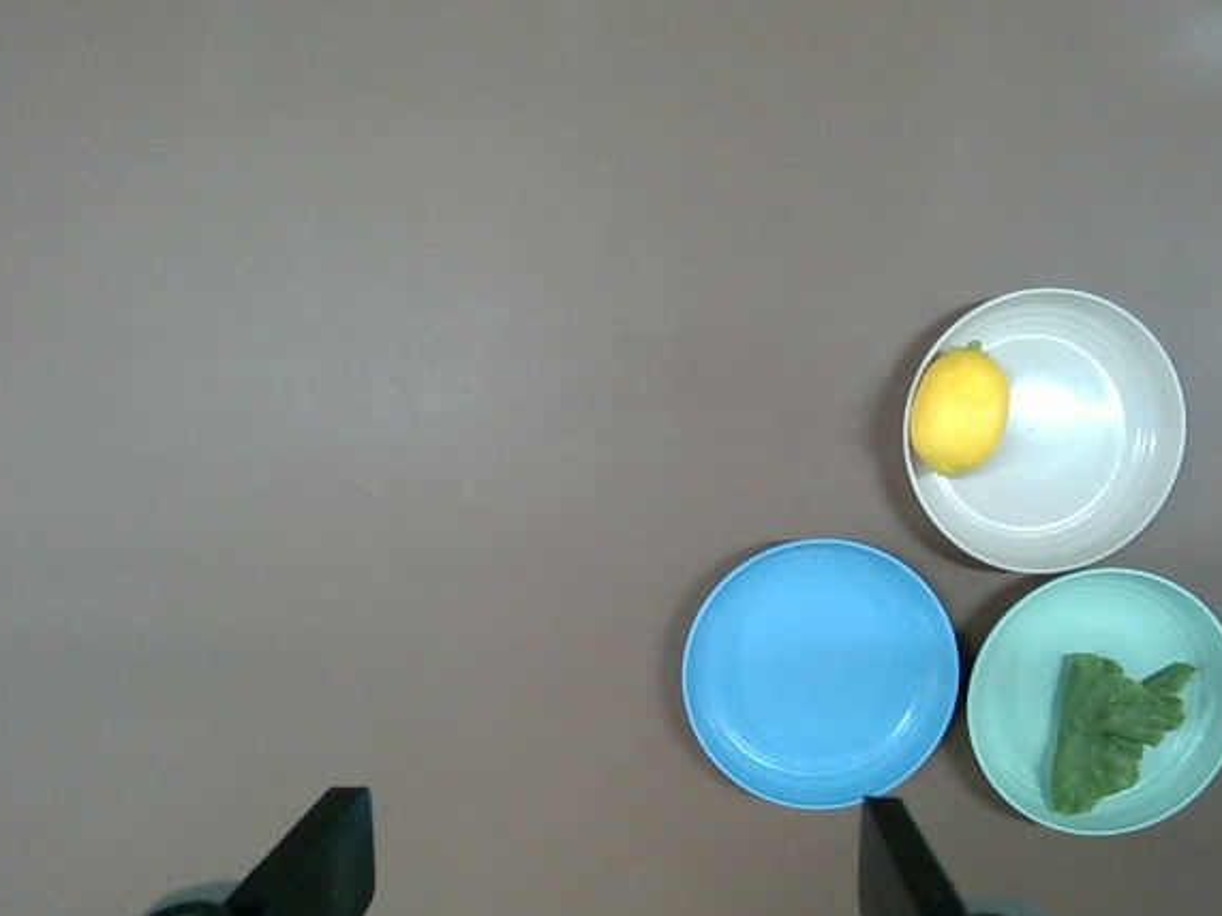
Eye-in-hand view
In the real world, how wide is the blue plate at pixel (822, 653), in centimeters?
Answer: 19.7 centimeters.
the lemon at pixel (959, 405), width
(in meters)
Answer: 0.060 meters.
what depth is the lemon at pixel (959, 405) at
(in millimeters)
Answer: 541 millimeters.
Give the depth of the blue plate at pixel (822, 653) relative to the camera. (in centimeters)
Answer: 61.1 centimeters.
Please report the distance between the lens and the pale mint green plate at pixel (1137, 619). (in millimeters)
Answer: 601 millimeters.
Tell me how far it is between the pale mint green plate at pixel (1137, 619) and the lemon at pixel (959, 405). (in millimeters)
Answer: 219 millimeters.
